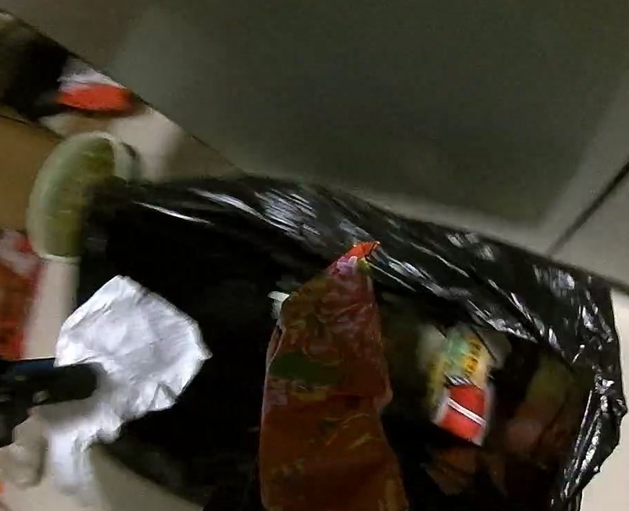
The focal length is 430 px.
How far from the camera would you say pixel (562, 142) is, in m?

0.235 metres.

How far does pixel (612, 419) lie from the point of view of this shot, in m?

I'd say 0.191 metres.

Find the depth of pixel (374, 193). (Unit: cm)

It's roughly 51.9 centimetres from the lens.

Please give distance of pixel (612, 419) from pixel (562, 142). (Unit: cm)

That's roughly 17.2 centimetres.

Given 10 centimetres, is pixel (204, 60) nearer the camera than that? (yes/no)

no

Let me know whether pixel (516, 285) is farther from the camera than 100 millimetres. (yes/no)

yes

